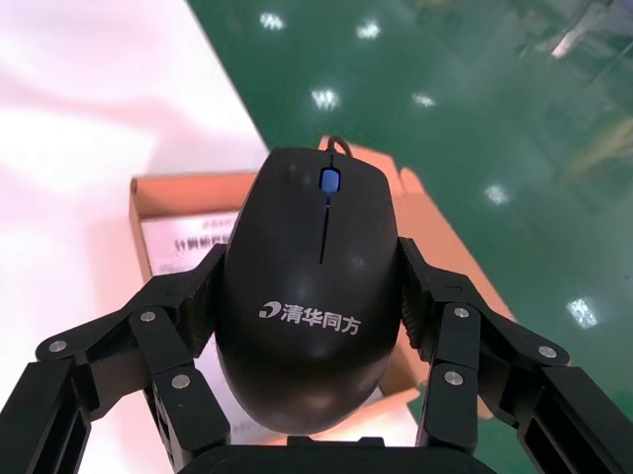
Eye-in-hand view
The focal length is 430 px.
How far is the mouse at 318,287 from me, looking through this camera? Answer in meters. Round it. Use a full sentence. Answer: The mouse at 318,287 has a depth from the camera of 0.13 meters.
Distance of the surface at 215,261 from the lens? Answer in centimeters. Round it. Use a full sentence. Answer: Along the camera's viewing axis, the surface at 215,261 is 14 centimeters out.
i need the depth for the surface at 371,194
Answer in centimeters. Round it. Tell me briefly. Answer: The depth of the surface at 371,194 is 15 centimeters.
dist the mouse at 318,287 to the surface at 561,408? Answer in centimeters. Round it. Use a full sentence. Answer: The vector from the mouse at 318,287 to the surface at 561,408 has a length of 6 centimeters.
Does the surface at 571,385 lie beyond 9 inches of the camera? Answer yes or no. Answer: No.
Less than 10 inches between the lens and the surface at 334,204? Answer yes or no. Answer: Yes.
